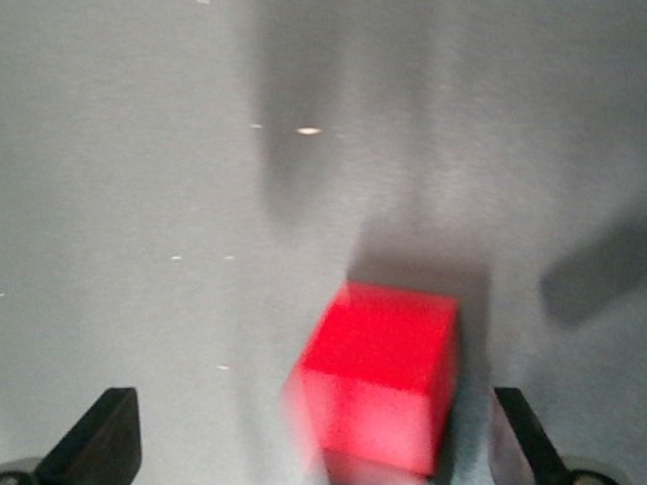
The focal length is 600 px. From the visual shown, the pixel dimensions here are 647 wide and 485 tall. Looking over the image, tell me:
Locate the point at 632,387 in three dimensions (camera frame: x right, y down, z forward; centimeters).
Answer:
(8.3, 3.9, 15.9)

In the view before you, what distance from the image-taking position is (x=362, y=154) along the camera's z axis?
5.79 inches

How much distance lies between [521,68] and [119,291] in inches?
6.30

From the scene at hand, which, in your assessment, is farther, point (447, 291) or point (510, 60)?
point (447, 291)

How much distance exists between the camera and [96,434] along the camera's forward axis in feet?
0.430

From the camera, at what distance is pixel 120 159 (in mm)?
179

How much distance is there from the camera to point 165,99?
159 millimetres

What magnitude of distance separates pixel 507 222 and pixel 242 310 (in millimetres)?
94

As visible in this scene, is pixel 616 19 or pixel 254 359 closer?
pixel 616 19

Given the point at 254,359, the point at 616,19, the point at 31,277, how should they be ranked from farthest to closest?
the point at 31,277 → the point at 254,359 → the point at 616,19

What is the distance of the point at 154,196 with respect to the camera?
0.183 metres

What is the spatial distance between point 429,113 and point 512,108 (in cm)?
1.8

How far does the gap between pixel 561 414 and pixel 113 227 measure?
0.151 meters

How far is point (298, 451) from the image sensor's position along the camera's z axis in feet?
0.780

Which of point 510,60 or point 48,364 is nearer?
point 510,60

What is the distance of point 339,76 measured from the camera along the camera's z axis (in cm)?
13.7

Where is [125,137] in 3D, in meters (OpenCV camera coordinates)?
(-0.057, -0.031, 0.173)

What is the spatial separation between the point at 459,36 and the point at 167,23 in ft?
0.237

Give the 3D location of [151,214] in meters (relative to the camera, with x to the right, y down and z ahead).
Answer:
(-0.054, -0.009, 0.188)

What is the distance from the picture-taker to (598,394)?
165 millimetres

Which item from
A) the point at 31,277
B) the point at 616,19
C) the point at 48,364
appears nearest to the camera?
the point at 616,19

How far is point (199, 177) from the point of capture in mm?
171

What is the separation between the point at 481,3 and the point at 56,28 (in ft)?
0.371
